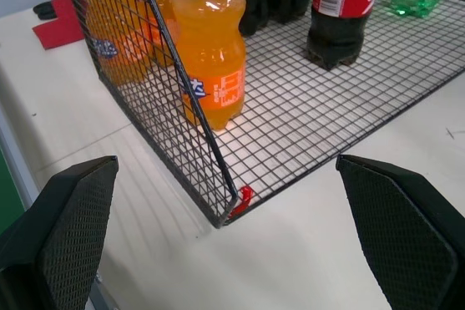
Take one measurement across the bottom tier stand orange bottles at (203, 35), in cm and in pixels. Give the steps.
Physical size ≈ 5.2 cm
Edge pixels: (177, 35), (240, 35)
Apparent size = 240 − 177 = 63 px
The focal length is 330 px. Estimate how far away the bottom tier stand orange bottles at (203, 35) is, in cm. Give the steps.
Depth = focal length × physical size ÷ apparent size = 330 × 5.2 ÷ 63 = 27.2 cm
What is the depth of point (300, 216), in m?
0.247
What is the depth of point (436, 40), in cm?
39.9
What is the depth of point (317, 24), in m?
0.349
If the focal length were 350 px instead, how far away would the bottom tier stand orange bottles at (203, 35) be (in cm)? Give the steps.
Depth = focal length × physical size ÷ apparent size = 350 × 5.2 ÷ 63 = 28.9 cm
